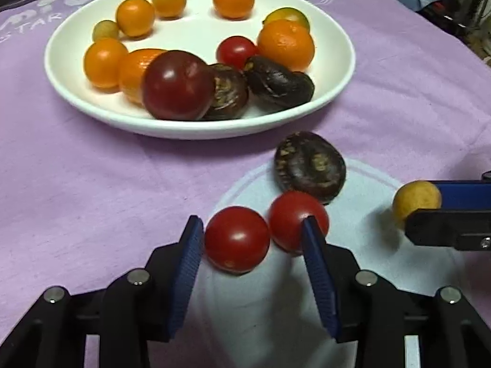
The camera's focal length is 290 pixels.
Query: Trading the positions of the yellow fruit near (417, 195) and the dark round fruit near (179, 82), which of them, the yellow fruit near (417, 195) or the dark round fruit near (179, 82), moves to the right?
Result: The dark round fruit.
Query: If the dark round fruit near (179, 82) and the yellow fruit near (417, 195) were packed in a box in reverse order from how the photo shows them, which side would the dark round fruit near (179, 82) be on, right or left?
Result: Right.
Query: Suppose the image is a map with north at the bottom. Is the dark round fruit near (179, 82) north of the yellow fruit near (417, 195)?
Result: No.
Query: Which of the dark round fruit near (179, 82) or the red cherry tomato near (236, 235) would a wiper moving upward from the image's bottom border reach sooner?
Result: The red cherry tomato.
